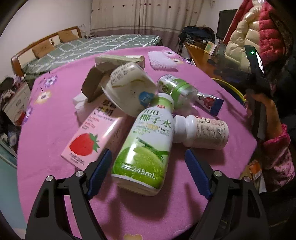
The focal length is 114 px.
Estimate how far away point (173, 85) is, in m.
0.196
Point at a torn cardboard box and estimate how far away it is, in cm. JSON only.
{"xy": [96, 83], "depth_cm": 15.5}
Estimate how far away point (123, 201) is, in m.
0.113
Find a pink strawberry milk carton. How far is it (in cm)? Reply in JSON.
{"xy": [92, 136], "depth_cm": 12.4}
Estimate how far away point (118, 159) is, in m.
0.097
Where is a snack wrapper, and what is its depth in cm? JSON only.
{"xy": [209, 101], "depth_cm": 20.9}
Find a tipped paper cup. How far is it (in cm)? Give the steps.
Location: (127, 88)
Opposite edges: (113, 103), (147, 74)
Size in the image = √((147 − 113)² + (103 − 74)²) = 45 px
True size ≈ 6.0 cm
Depth = focal length × true size ÷ size in the image = 114 × 6.0 ÷ 45 = 15.2 cm
